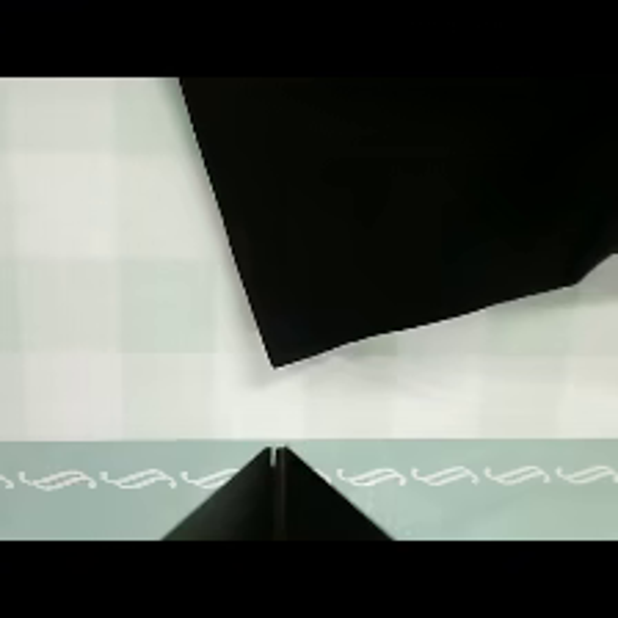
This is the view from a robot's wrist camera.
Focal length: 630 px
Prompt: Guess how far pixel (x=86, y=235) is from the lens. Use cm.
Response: 27.1

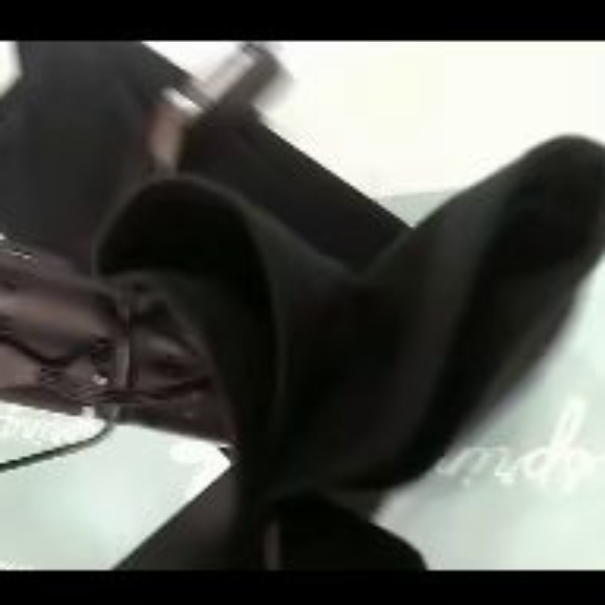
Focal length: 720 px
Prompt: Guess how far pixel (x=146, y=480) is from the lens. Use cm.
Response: 47.4

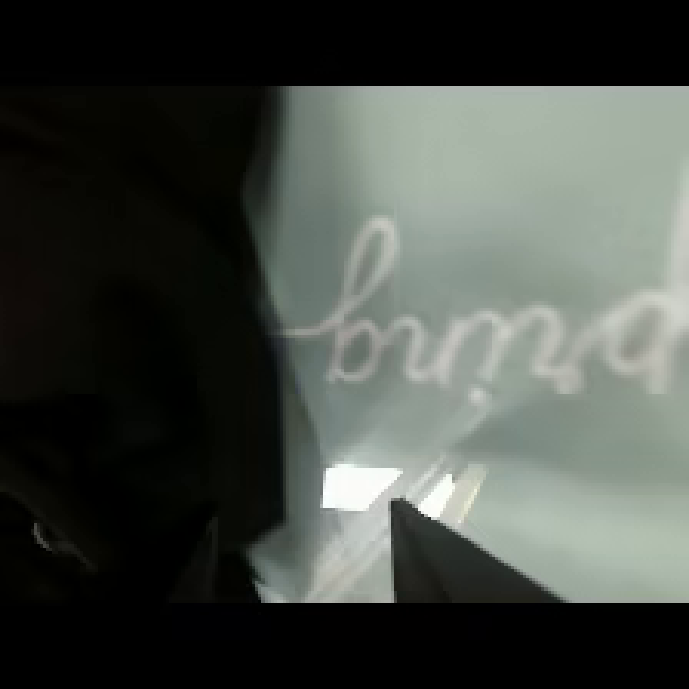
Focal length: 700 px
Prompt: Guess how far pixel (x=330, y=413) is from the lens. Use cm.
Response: 20.3

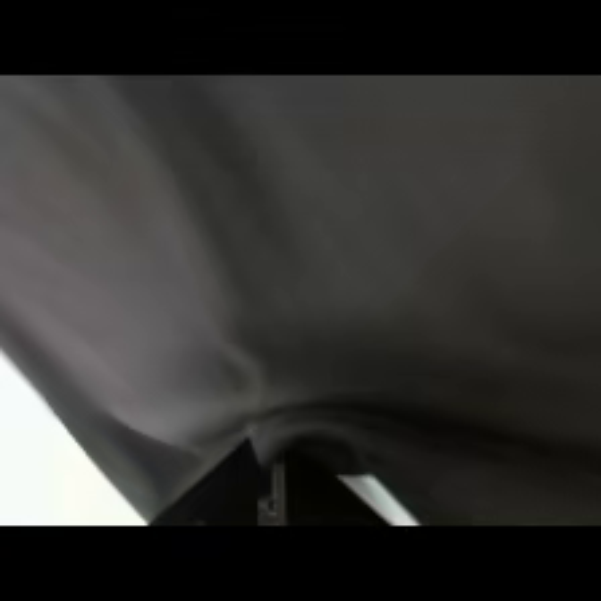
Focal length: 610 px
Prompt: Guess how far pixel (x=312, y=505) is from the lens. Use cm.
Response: 14.1

